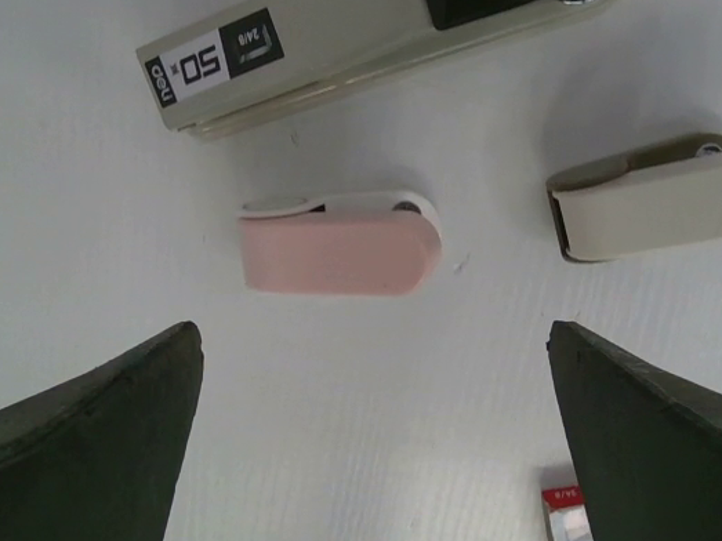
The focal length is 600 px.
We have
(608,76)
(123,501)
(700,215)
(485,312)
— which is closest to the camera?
(123,501)

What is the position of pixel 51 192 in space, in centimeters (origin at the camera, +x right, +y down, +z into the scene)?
(-10.7, -2.7, 20.9)

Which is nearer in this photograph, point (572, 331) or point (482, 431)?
point (572, 331)

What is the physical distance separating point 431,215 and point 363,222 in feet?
0.129

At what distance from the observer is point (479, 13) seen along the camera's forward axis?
5.55 inches

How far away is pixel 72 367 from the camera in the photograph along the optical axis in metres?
0.227

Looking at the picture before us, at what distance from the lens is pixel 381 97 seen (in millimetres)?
196

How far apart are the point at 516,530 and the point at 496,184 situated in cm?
14.1

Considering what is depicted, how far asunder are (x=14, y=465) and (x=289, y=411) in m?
0.157

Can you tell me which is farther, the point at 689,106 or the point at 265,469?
the point at 265,469

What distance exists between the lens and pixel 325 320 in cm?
21.8

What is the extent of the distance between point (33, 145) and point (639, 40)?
0.670 feet

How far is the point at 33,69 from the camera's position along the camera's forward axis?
0.197 m

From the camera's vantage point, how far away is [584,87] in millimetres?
193

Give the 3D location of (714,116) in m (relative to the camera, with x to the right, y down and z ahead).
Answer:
(0.119, -0.052, 0.193)

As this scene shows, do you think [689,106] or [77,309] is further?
[77,309]

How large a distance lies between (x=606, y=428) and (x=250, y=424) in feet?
0.497

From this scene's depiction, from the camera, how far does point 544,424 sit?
0.226 metres

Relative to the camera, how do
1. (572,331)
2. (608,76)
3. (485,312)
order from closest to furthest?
(572,331), (608,76), (485,312)

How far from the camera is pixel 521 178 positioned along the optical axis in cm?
20.1

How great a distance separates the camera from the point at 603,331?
0.215m

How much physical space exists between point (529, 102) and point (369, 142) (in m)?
0.055

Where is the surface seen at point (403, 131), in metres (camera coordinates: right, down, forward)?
(0.015, -0.046, 0.199)
